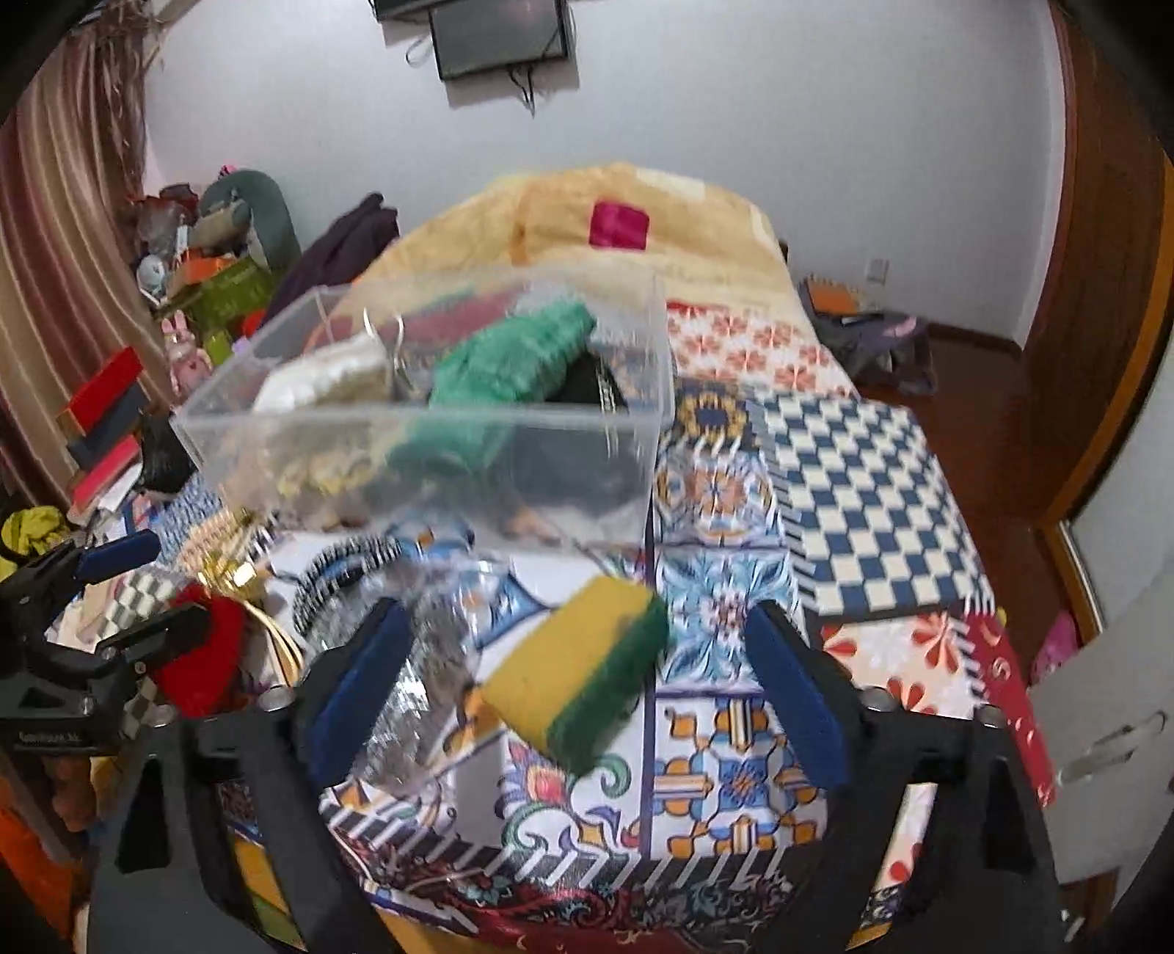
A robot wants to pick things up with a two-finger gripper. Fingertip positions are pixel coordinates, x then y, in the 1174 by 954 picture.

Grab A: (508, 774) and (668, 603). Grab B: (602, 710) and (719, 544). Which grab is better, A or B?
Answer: A

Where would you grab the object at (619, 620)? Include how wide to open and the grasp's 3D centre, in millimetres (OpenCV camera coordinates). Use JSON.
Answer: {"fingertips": [[502, 619], [674, 745]], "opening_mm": 79, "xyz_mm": [2, 68, 148]}

